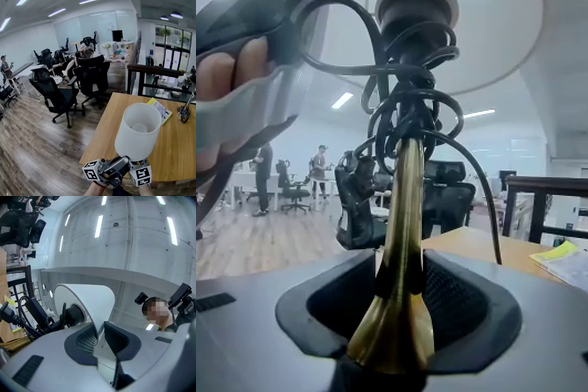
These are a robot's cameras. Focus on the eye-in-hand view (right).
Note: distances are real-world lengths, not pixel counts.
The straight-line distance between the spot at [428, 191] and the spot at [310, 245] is 5.7 feet.
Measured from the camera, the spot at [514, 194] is 2.4 feet away.
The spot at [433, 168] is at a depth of 3.7 feet.
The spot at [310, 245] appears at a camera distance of 6.9 feet.
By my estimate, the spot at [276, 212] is 10.9 feet from the camera.
